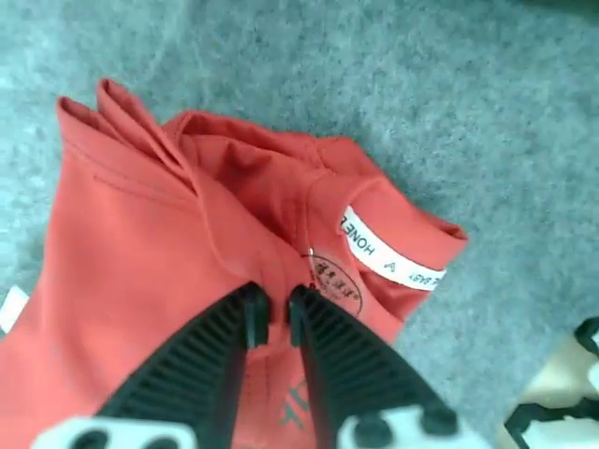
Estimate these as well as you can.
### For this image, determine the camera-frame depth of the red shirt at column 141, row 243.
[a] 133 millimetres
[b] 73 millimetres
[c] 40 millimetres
a

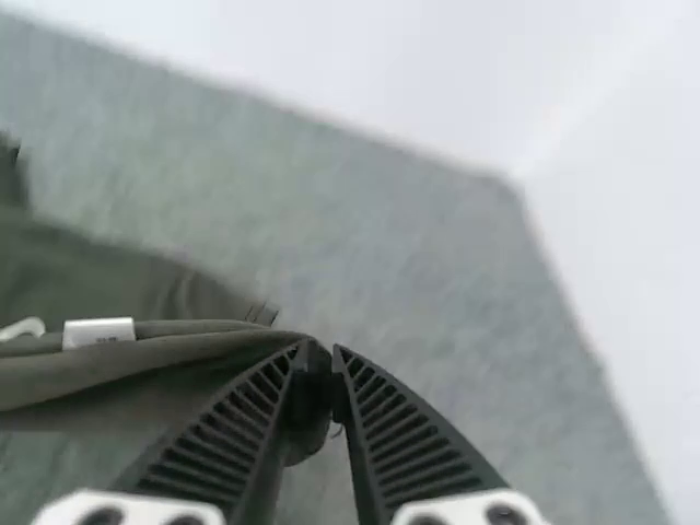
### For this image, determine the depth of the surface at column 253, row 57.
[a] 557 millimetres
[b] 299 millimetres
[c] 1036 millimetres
a

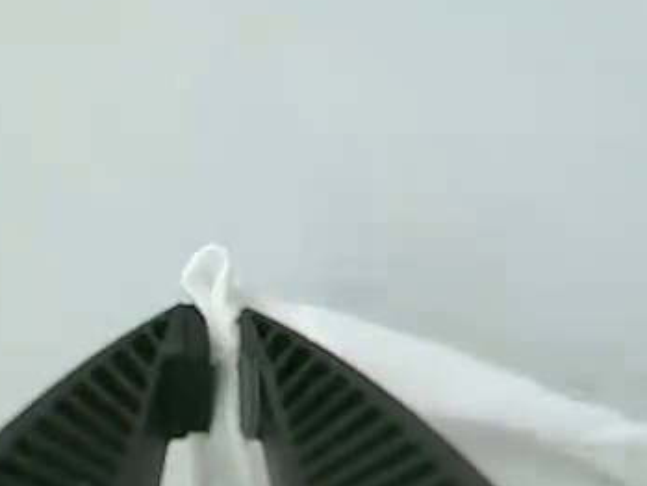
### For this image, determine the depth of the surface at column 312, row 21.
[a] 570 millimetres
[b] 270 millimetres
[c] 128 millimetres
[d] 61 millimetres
b

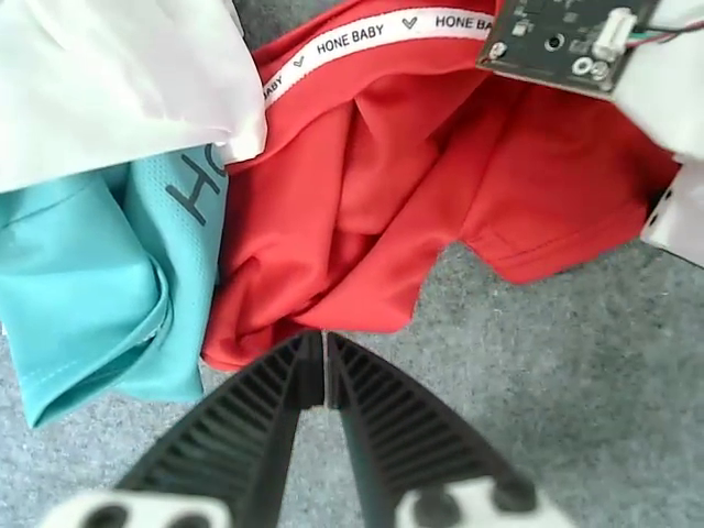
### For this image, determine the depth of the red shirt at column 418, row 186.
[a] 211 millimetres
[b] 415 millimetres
a

